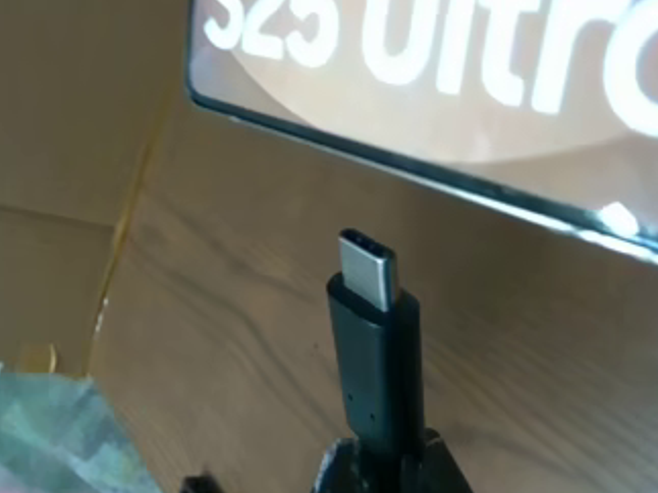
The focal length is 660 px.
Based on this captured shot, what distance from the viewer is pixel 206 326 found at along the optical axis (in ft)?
2.205

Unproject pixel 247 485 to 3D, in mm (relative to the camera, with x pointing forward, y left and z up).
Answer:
(567, 69, -204)

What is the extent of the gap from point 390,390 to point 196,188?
681 millimetres

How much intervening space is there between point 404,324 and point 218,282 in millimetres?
596

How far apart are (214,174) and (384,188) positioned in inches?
11.04

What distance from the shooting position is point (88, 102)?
2.737 ft

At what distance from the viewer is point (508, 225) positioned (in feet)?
1.296

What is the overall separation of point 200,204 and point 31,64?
10.56 inches

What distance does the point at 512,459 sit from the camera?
0.365m

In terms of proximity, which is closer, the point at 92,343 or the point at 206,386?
the point at 206,386

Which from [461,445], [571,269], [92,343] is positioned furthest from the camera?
[92,343]

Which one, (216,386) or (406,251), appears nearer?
(406,251)

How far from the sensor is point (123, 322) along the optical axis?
33.49 inches

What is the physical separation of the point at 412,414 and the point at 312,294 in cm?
45.2

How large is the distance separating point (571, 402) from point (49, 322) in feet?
2.473

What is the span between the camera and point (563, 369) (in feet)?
1.144

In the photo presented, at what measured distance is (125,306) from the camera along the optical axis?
0.854 meters

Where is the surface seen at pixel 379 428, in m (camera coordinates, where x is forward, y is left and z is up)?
(0.089, -0.007, -0.025)

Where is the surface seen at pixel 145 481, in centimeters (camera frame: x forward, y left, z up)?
(106.0, 28.8, -37.2)

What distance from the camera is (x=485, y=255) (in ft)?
1.326

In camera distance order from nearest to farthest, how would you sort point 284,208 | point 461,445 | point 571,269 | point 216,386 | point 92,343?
1. point 571,269
2. point 461,445
3. point 284,208
4. point 216,386
5. point 92,343

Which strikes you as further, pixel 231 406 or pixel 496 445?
pixel 231 406

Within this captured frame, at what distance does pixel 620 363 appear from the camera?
32.4 centimetres
